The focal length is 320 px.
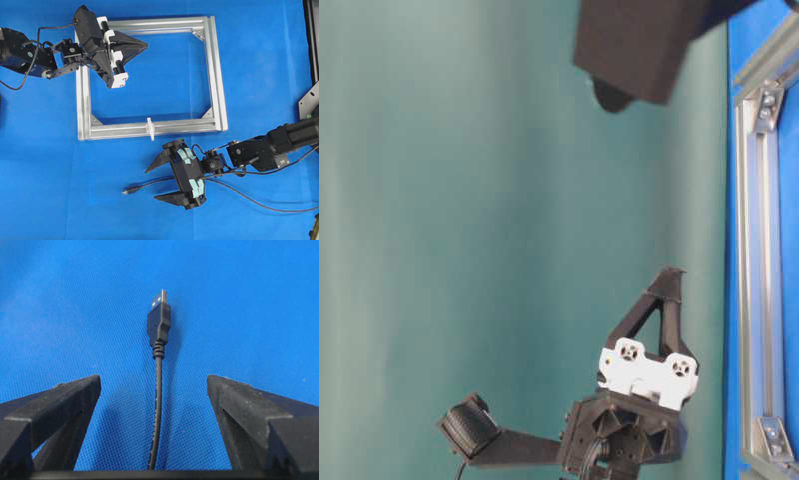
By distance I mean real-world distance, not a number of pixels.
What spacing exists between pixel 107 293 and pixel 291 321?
12.2 centimetres

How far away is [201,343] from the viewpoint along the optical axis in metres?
0.199

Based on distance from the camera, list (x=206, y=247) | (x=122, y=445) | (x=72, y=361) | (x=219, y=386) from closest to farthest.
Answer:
1. (x=219, y=386)
2. (x=122, y=445)
3. (x=72, y=361)
4. (x=206, y=247)

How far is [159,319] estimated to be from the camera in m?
0.188

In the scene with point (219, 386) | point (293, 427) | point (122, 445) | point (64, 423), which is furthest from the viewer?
point (122, 445)

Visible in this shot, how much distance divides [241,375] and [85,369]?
0.297 feet

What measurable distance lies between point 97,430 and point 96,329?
0.066 meters

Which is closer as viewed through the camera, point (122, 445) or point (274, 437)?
point (274, 437)

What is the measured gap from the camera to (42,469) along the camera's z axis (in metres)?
0.116

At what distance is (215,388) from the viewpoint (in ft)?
0.459

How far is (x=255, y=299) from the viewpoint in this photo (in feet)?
0.714

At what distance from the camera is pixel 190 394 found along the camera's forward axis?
18.1 centimetres

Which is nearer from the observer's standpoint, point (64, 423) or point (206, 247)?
point (64, 423)

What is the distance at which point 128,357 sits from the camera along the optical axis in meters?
0.193

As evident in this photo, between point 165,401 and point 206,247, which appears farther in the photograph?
point 206,247

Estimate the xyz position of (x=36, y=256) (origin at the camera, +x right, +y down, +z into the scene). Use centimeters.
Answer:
(-8.9, -7.9, 23.7)

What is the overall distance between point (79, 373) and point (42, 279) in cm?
8.3

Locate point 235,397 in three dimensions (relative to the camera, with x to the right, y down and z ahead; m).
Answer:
(0.028, 0.012, 0.115)

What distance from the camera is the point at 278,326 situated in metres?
0.207

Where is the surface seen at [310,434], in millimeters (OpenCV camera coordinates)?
(38, 18, 81)

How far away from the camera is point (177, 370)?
0.189 meters

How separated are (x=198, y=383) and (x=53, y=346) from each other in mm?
90

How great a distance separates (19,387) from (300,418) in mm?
149
